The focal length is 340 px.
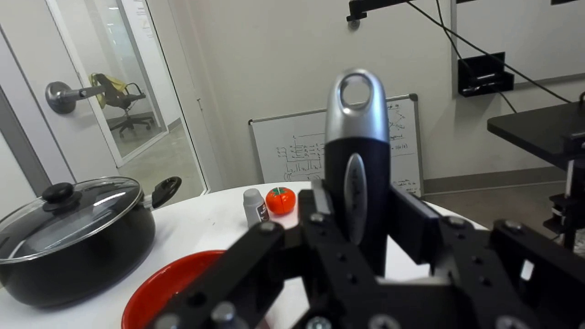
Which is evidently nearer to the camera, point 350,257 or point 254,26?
point 350,257

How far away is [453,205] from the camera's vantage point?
6.650ft

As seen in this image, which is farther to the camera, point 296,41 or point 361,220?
point 296,41

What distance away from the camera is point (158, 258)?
1.951 feet

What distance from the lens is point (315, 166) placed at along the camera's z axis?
2.151 meters

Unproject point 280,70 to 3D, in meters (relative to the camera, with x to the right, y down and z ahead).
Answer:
(-0.066, -0.532, 1.886)

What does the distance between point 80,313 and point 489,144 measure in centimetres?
214.3

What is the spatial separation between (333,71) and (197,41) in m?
0.766

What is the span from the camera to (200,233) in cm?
65.1

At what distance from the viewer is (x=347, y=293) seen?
0.082 m

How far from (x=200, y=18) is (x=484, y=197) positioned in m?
1.939

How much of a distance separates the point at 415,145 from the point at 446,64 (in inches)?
18.89

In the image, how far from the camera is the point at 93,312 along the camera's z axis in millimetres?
497

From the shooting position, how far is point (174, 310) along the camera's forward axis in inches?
3.22

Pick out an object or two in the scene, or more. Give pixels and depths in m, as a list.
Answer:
- tomato (280, 200): 0.638 m
- dark lidded pan (82, 256): 0.482 m
- grey bottle (254, 205): 0.603 m

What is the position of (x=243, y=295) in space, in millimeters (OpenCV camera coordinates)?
(-14, 37, 96)

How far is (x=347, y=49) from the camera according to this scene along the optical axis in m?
1.807

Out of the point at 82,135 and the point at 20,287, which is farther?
the point at 82,135
